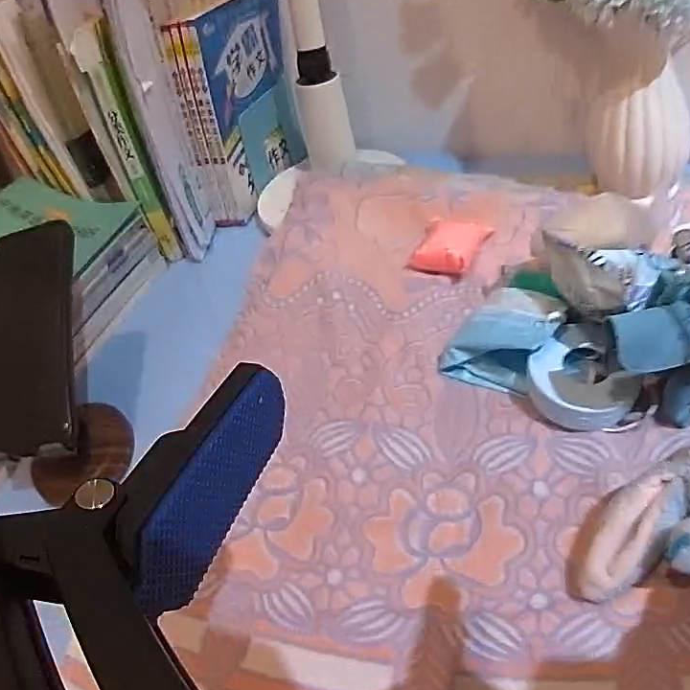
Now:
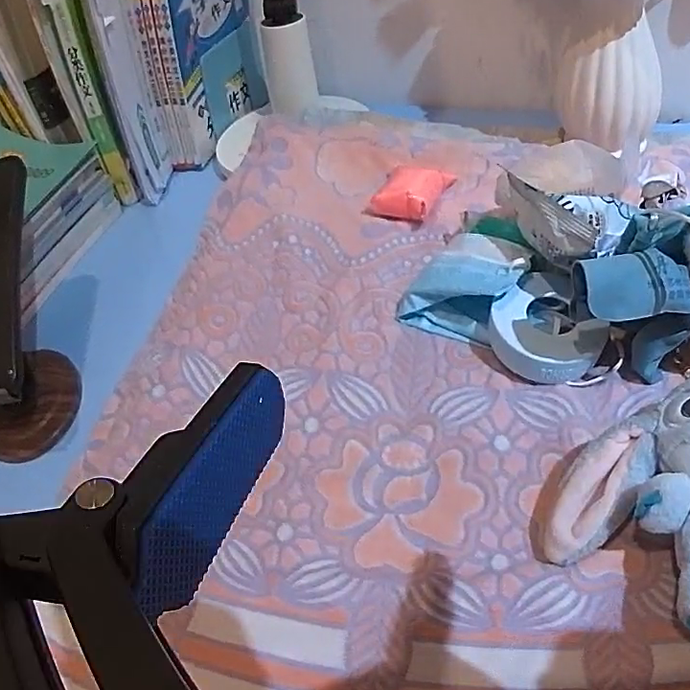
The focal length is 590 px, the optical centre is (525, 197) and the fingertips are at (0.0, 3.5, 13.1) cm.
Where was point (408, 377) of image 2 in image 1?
[451, 427]
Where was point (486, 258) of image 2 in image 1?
[523, 311]
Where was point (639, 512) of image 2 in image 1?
[670, 553]
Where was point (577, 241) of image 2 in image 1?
[608, 295]
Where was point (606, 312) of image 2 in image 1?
[636, 364]
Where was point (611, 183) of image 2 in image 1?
[642, 233]
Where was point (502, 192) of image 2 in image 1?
[537, 245]
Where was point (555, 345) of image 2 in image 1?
[590, 394]
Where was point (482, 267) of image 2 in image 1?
[519, 321]
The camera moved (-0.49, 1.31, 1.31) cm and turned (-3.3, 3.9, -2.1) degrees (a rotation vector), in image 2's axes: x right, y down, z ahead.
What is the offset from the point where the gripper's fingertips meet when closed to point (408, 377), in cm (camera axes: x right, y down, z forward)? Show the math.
Match in image 1: (451, 427)
Lens distortion: too large to triangulate
Depth by eye ~ 30.5 cm
Right of the camera ~ -6.4 cm
Down from the camera ~ 9.8 cm
Offset = (right, down, depth) - fingertips = (-6.4, 9.8, 30.5) - (0.0, 3.5, 13.1) = (-6.4, 6.3, 17.4) cm
Between the fingers? no
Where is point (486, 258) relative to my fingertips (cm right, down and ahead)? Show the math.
Match in image 1: (523, 311)
Lens distortion: too large to triangulate
Depth by eye ~ 34.0 cm
Right of the camera = (x - centre x) * depth / focal length = (486 - 525) * 34.0 / 590 = -2.2 cm
Down from the camera = (y - centre y) * depth / focal length = (258 - 197) * 34.0 / 590 = 3.5 cm
Offset = (right, down, depth) - fingertips = (-2.2, 3.5, 34.0) - (0.0, 3.5, 13.1) = (-2.2, 0.0, 20.9) cm
Between the fingers? no
